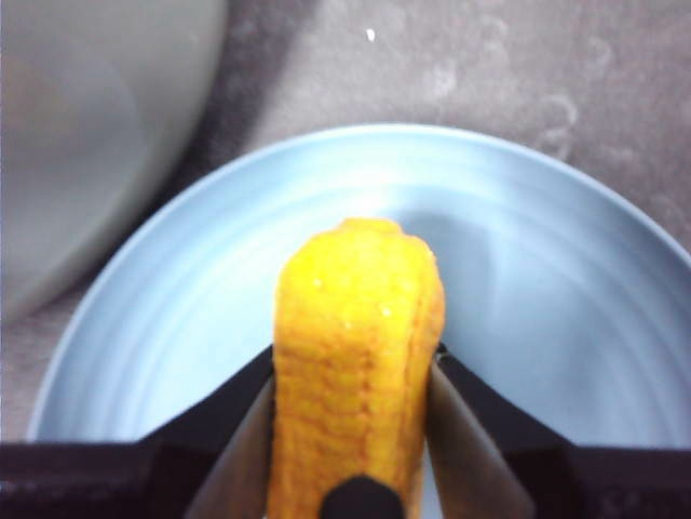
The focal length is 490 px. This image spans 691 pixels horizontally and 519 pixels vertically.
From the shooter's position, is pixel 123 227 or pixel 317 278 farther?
pixel 123 227

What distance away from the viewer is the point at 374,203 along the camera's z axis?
6.03 inches

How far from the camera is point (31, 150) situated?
0.553 ft

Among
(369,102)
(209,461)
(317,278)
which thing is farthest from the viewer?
(369,102)

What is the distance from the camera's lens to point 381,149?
14.8cm

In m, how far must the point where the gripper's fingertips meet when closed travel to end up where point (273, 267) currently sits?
0.04

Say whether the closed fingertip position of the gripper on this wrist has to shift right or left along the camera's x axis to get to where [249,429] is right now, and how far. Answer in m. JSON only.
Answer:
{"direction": "left", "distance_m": 0.020}

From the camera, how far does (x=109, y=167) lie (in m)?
0.15

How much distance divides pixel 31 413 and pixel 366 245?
156 mm

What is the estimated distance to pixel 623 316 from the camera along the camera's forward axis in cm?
12.9

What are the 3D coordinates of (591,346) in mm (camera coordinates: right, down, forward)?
(64, 24, 132)

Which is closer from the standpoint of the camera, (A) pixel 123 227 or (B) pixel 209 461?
(B) pixel 209 461

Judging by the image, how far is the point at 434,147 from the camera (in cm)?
14.3

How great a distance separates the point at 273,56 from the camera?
0.19 metres

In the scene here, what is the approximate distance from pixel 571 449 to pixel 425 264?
0.173 ft

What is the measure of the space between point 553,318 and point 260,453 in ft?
0.28

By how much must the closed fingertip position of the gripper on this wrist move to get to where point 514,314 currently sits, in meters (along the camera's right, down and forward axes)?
(0.046, -0.010, 0.006)

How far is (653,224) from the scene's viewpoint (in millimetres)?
120

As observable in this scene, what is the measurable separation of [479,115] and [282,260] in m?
0.08

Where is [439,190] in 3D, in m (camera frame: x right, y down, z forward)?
(0.026, -0.020, 0.146)

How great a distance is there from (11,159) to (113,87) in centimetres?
4.7

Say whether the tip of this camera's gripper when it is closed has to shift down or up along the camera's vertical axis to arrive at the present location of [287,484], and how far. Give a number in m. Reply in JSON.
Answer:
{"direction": "down", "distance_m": 0.021}

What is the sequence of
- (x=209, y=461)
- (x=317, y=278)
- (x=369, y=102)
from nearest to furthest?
(x=209, y=461) < (x=317, y=278) < (x=369, y=102)

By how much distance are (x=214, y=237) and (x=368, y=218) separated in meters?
0.06

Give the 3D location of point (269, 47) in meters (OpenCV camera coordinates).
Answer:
(-0.034, -0.084, 0.195)

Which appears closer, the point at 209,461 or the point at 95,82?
the point at 209,461

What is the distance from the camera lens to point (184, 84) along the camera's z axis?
156 mm
